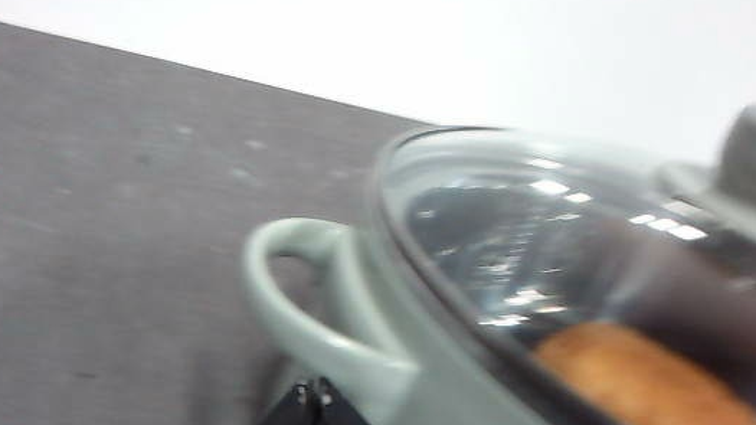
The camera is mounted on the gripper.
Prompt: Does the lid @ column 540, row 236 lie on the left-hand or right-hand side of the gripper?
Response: Right.

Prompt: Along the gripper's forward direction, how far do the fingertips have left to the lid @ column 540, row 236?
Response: 17.6 cm.

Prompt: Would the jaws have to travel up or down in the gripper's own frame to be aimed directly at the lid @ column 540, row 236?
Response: Down.

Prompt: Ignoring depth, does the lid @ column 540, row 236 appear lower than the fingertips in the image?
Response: No.

